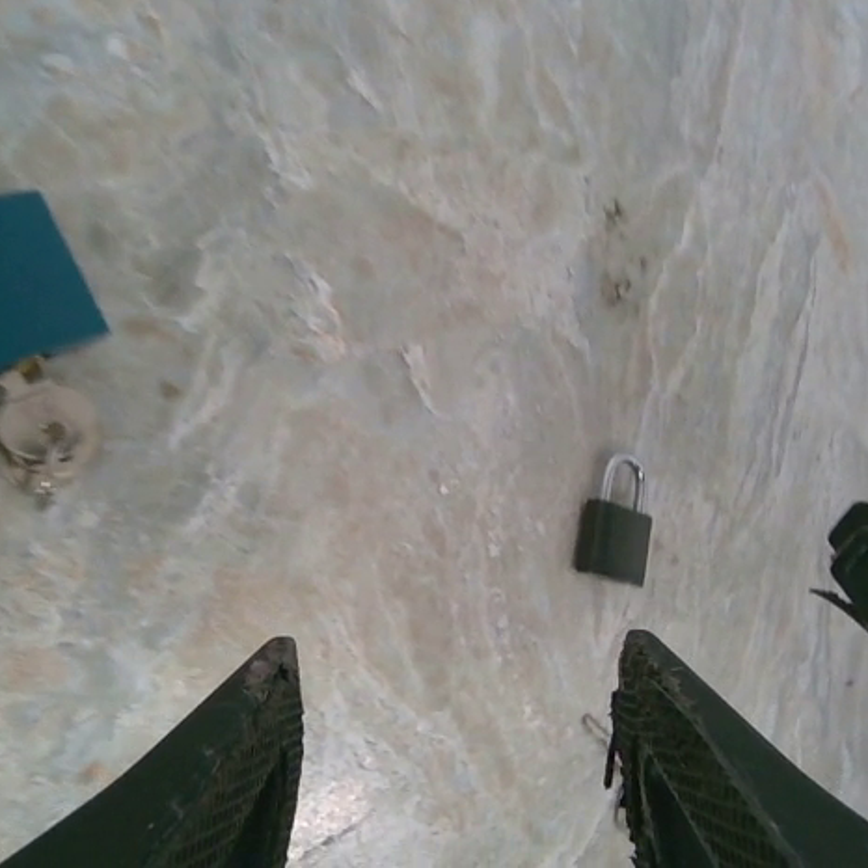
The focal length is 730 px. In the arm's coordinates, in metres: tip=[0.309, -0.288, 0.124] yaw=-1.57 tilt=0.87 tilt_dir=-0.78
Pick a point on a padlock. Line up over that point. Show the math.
Padlock: at (617, 526)
Going straight down, the gripper lands at: (166, 591)
Offset right in the image: about 0.162 m
Offset up in the image: about 0.011 m
Image right, in the arm's axes = (cos(yaw), sin(yaw)) = (cos(-1.57), sin(-1.57)) = (0.001, -1.000)
Image up, in the arm's axes = (-sin(yaw), cos(yaw)) = (1.000, 0.001)
Move = offset right * image right + offset up * image up = 0.162 * (0.001, -1.000) + 0.011 * (1.000, 0.001) = (0.011, -0.162) m
Target = tip + move = (0.309, -0.288) + (0.011, -0.162) = (0.320, -0.450) m
Length of the move = sqrt(0.011^2 + (-0.162)^2) = 0.162 m
Lined up to begin with (within 0.02 m)? 0.162 >= 0.02, so no
